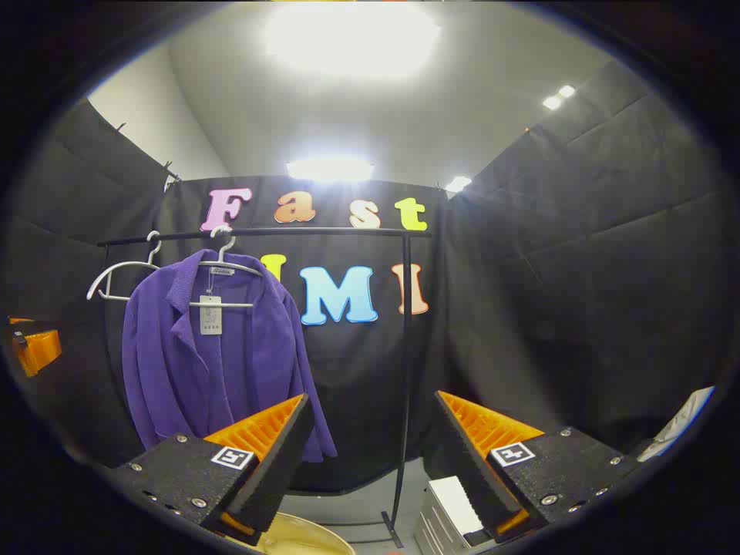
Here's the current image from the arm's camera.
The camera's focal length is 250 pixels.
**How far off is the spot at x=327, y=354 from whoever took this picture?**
Depth: 1.076 meters.

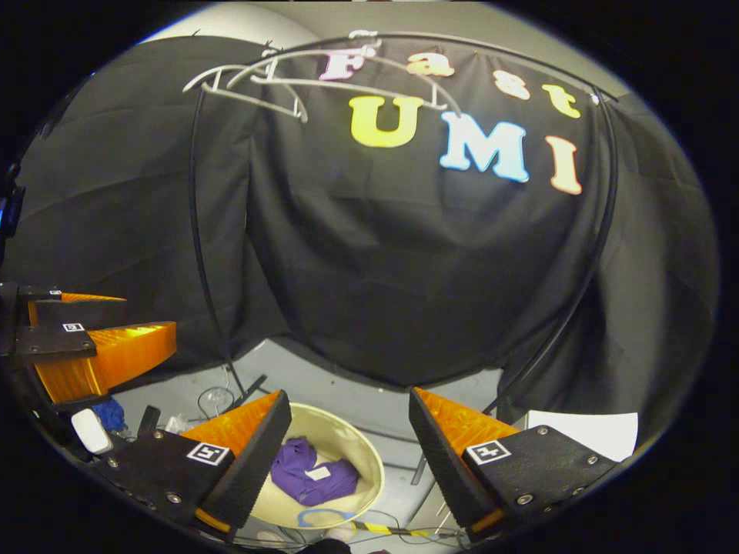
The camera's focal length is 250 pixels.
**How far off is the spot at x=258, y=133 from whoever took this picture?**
Depth: 0.914 meters.

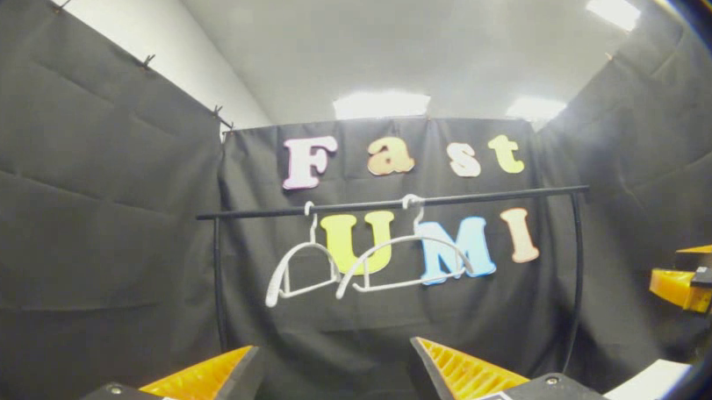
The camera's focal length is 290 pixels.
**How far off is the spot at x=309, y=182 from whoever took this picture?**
Depth: 1.430 meters.

